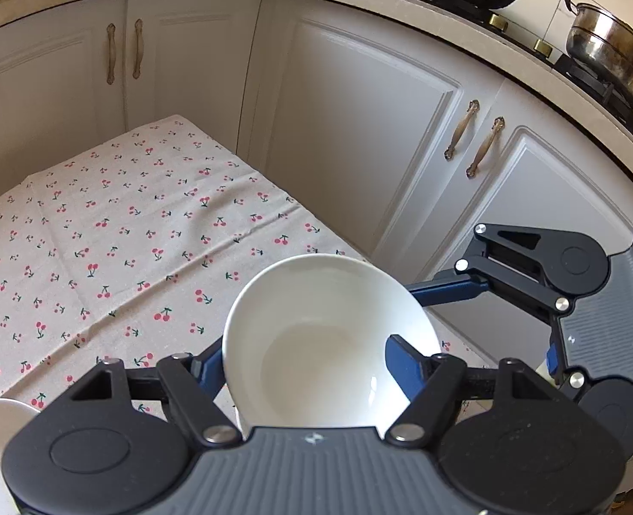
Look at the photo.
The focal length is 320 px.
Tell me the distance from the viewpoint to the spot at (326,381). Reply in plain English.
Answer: It's roughly 6.2 in from the lens.
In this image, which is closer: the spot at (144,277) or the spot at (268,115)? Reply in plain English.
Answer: Pretty sure it's the spot at (144,277).
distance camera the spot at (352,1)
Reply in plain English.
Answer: Maybe 18.8 in.
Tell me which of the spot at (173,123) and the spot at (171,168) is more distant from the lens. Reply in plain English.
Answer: That would be the spot at (173,123).
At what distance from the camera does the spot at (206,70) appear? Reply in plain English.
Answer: Looks like 27.3 in.
